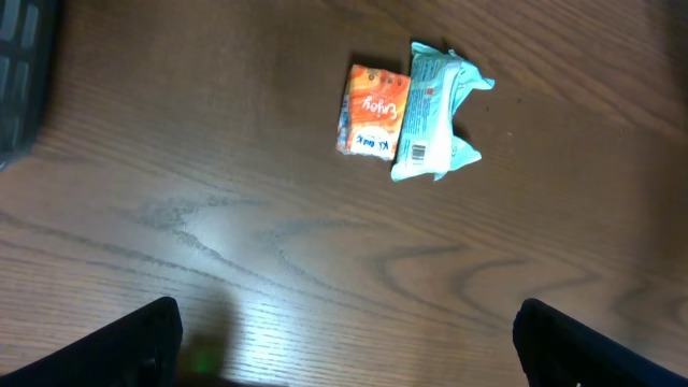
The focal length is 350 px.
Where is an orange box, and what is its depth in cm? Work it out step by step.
Location: (376, 92)
Edge pixels: (364, 154), (380, 70)
Apparent span = sqrt((380 - 364)^2 + (154 - 70)^2) = 86 px
True span ≈ 7.3 cm
Depth = focal length * true span / apparent span = 350 * 7.3 / 86 = 29.7 cm
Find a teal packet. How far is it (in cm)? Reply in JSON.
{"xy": [433, 152], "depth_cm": 31.4}
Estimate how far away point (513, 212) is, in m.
0.385
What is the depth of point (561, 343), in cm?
7.5
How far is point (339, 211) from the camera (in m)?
0.341
